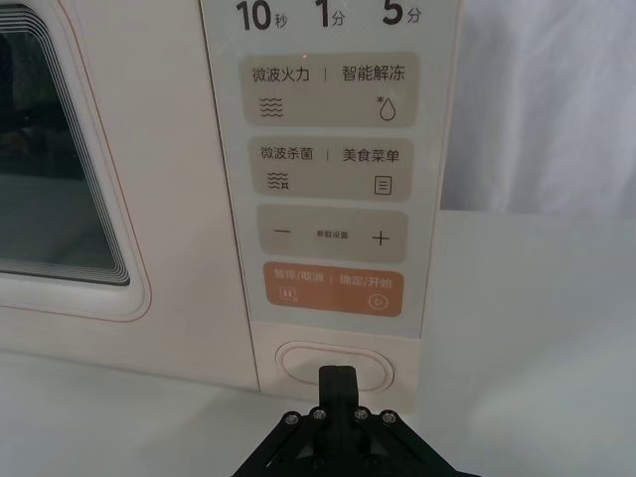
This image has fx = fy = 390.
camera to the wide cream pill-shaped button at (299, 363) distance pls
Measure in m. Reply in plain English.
Seen from the camera, the wide cream pill-shaped button at (299, 363) lies at a depth of 0.192 m.

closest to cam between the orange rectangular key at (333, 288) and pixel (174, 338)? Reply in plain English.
Between pixel (174, 338) and the orange rectangular key at (333, 288), the nearer to the camera turns out to be the orange rectangular key at (333, 288).

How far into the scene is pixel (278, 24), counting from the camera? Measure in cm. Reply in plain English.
Along the camera's viewing axis, pixel (278, 24) is 11.9 cm out.

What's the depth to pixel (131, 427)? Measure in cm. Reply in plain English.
The distance between the lens and pixel (131, 427) is 20.9 cm.

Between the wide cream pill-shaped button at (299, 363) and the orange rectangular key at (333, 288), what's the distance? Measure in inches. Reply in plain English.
The Euclidean distance from the wide cream pill-shaped button at (299, 363) to the orange rectangular key at (333, 288) measures 2.0 in.

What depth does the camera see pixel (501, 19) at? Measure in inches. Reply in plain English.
The z-distance from the camera to pixel (501, 19) is 15.8 in.

